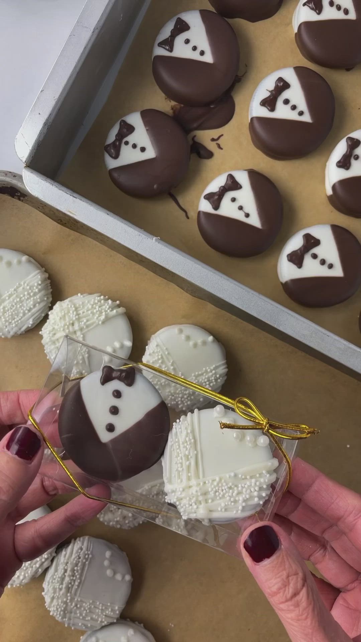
- estimated width of the tuxedo chocolate cookie at [114, 423]: 5 cm
- camera-to-tuxedo chocolate cookie at [114, 423] distance: 33 cm
- the chocolate bow tie decoration at [119, 139] span: 2 cm
- Euclidean the tuxedo chocolate cookie at [114, 423]–the chocolate bow tie decoration at [119, 139]: 19 cm
- depth at the chocolate bow tie decoration at [119, 139]: 45 cm
